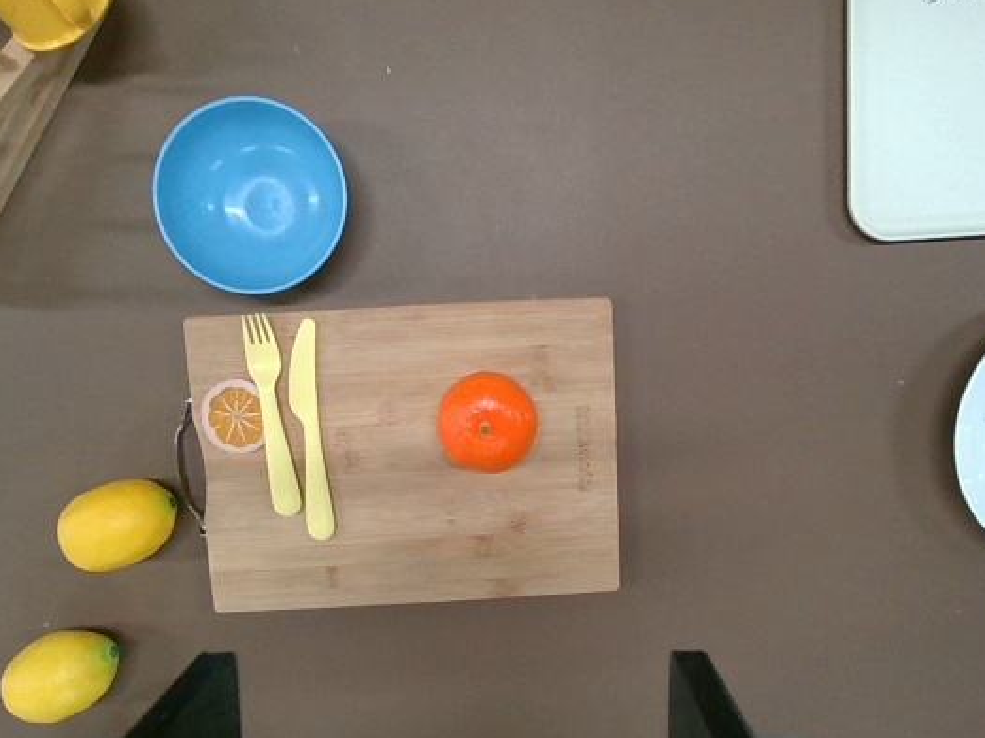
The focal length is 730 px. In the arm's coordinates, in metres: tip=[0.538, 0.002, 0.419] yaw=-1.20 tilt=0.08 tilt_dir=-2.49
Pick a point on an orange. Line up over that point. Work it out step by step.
Orange: pixel (485, 412)
Where the gripper would land: (476, 397)
Gap right in the image ≈ 0.007 m
Gap up in the image ≈ -0.010 m
Image right, in the arm's axes = (cos(yaw), sin(yaw)) = (cos(-1.20), sin(-1.20)) = (0.362, -0.932)
Image up, in the arm's axes = (-sin(yaw), cos(yaw)) = (0.932, 0.362)
Move = gap right × image right + gap up × image up = 0.007 × (0.362, -0.932) + (-0.010) × (0.932, 0.362) = (-0.007, -0.010) m
Goal = tip + move = (0.538, 0.002) + (-0.007, -0.010) = (0.531, -0.008) m
Distance to move = √((-0.007)² + (-0.010)²) = 0.012 m
Lined up already (within 0.02 m)? 0.012 < 0.02, so yes
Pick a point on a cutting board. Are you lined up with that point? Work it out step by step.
Cutting board: pixel (431, 529)
Where the gripper would land: (476, 397)
Gap right in the image ≈ -0.039 m
Gap up in the image ≈ -0.114 m
Image right, in the arm's axes = (cos(yaw), sin(yaw)) = (cos(-1.20), sin(-1.20)) = (0.362, -0.932)
Image up, in the arm's axes = (-sin(yaw), cos(yaw)) = (0.932, 0.362)
Move = gap right × image right + gap up × image up = -0.039 × (0.362, -0.932) + (-0.114) × (0.932, 0.362) = (-0.120, -0.005) m
Goal = tip + move = (0.538, 0.002) + (-0.120, -0.005) = (0.418, -0.003) m
Distance to move = √((-0.120)² + (-0.005)²) = 0.120 m
Lined up (within 0.02 m)? 0.120 ≥ 0.02, so no
